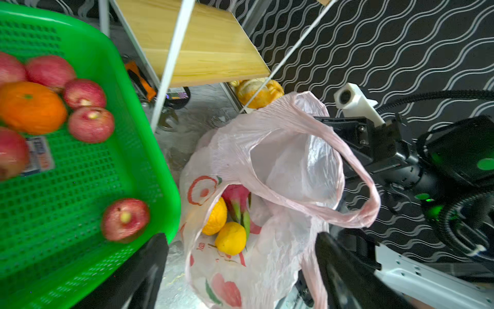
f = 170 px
After rotating the image a quarter turn to the left, would the red apple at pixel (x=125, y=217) sit below or above the lemon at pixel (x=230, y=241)?
Answer:
below
Someone directly behind the camera, looking where it looks, wants to face the red apple. Should they turn right or left?
Answer:
left
Is the part of the green basket at pixel (x=59, y=259) lost if only the right half of the frame is kept?
Answer:
yes
If depth keying removed only the more distant of the red apple and the pink dragon fruit at pixel (x=234, y=202), would the pink dragon fruit at pixel (x=234, y=202) disappear from the picture?
Answer:
yes
